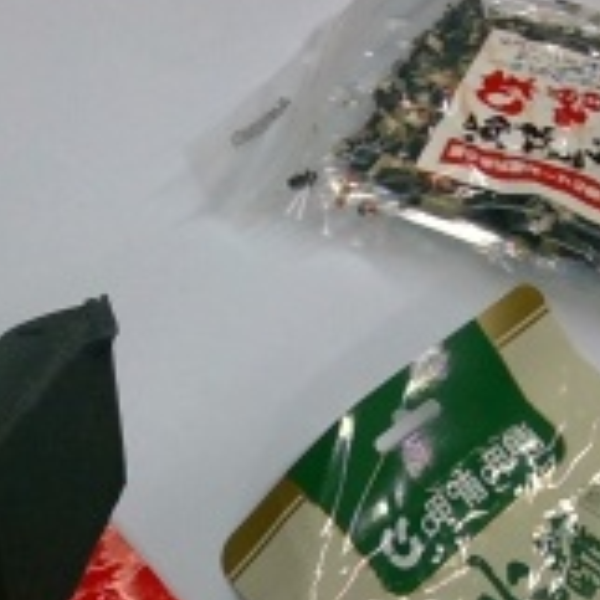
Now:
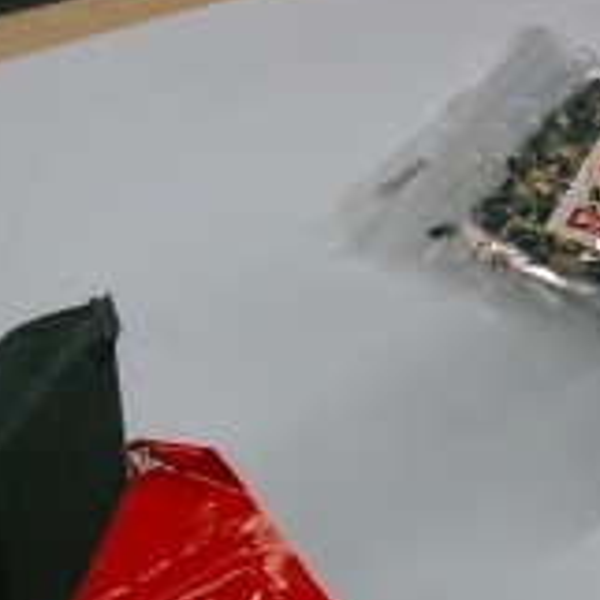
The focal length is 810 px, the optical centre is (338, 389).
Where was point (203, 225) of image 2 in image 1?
[39, 197]
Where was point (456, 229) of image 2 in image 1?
[318, 175]
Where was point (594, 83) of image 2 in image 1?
out of view
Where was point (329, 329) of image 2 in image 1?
[184, 302]
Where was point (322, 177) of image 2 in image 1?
[173, 129]
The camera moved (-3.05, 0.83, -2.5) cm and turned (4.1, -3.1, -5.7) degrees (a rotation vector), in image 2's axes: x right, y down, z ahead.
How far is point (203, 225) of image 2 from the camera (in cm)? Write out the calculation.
Match in image 1: (39, 197)
Lens distortion: small
Corrected for the turn = (39, 197) rotated by (-4.1, 3.1, 5.7) degrees = (109, 234)
Disparity in x = 109 - 203 = -94 px
Pixels from centre = 109 - 338 = -229 px
Depth = (focal length × move right - pixels from centre × move ahead) / disparity = (810 × (-3.05) - (-229) × (-2.5)) / (-94) = (-2470.5 - 572.5) / (-94) = -3043 / (-94) = 32.4 cm
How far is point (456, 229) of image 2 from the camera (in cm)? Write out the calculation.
Match in image 1: (318, 175)
Lens distortion: small
Corrected for the turn = (318, 175) rotated by (-4.1, 3.1, 5.7) degrees = (380, 237)
Disparity in x = 380 - 456 = -76 px
Pixels from centre = 380 - 338 = 42 px
Depth = (focal length × move right - pixels from centre × move ahead) / disparity = (810 × (-3.05) - 42 × (-2.5)) / (-76) = (-2470.5 - (-105)) / (-76) = -2365.5 / (-76) = 31.1 cm
